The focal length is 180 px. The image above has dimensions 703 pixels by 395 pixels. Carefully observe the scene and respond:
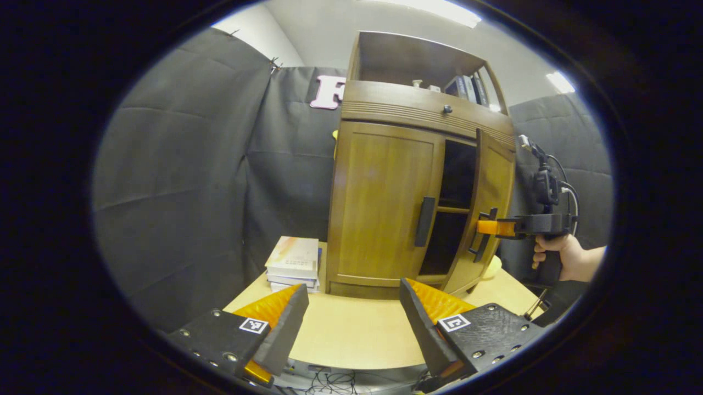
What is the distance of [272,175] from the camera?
1.026 metres

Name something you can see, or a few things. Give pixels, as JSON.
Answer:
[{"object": "light table", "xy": [351, 334]}, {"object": "brown wooden shoe cabinet", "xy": [384, 181]}]

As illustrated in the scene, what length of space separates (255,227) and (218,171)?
52.0cm

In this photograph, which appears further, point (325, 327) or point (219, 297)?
point (219, 297)

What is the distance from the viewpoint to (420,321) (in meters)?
0.076

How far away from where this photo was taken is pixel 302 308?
11.8 cm

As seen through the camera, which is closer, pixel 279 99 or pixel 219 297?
pixel 219 297

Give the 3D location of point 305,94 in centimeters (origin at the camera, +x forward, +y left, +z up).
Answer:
(97.7, 30.5, 82.6)

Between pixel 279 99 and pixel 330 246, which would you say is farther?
pixel 279 99

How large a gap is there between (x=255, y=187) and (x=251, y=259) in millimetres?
571

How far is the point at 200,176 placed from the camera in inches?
23.75

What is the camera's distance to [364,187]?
1.345 ft

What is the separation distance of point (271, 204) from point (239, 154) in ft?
1.387

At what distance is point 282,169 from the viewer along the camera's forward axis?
1.024 meters

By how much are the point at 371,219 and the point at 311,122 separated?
87.1cm

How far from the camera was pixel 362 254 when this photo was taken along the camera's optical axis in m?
0.443

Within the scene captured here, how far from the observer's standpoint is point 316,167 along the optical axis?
1.022 meters

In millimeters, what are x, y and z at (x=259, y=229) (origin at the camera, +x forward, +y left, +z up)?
(1070, 616, -226)
